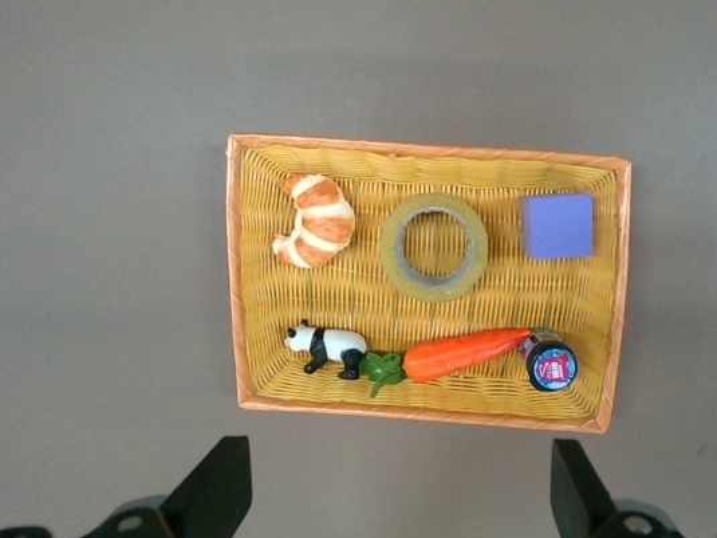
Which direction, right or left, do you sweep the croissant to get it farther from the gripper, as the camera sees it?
left

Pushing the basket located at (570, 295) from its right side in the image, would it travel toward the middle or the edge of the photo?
the middle

